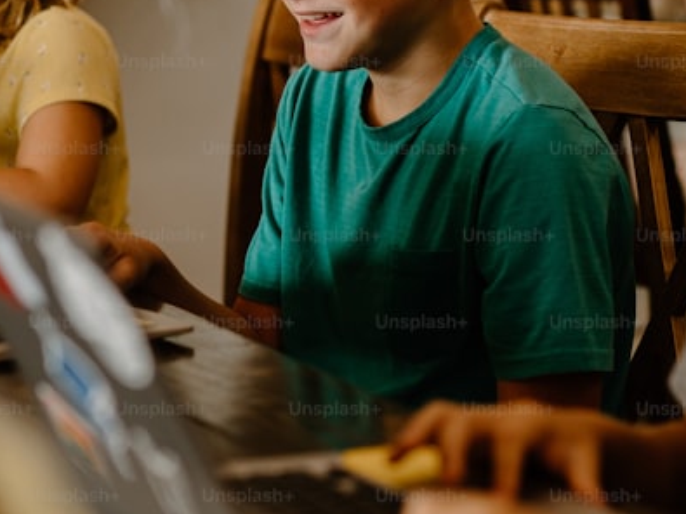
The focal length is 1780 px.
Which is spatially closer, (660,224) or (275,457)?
(275,457)

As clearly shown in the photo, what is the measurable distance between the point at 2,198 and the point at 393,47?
0.99 meters

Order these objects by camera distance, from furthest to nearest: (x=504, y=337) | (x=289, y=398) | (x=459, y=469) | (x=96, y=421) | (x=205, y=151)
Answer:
(x=205, y=151)
(x=504, y=337)
(x=289, y=398)
(x=459, y=469)
(x=96, y=421)

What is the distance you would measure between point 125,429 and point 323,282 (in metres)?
0.98

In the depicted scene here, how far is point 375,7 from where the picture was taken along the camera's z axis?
1.53 m

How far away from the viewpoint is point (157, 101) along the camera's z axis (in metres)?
3.68

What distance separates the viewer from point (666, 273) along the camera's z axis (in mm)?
1526

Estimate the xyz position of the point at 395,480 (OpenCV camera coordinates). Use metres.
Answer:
(0.02, 0.10, 0.84)

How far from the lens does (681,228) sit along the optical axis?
1633mm

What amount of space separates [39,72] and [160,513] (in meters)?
1.40

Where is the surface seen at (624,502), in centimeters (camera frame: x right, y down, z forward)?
(13, 11, 84)

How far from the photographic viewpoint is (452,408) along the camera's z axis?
33.7 inches

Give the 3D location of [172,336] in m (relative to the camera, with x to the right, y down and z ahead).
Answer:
(-0.11, 0.05, 1.20)

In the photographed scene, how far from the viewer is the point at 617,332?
4.65 ft

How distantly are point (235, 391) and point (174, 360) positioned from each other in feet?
0.32

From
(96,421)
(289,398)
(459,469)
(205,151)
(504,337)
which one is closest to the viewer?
(96,421)

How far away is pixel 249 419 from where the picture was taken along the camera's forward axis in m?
0.99

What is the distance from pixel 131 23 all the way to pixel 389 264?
2.19 m

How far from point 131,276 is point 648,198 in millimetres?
481

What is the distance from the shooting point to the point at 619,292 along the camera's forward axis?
4.78 ft

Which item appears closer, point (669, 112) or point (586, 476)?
point (586, 476)

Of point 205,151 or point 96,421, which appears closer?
point 96,421

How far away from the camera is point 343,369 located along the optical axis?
1.51m
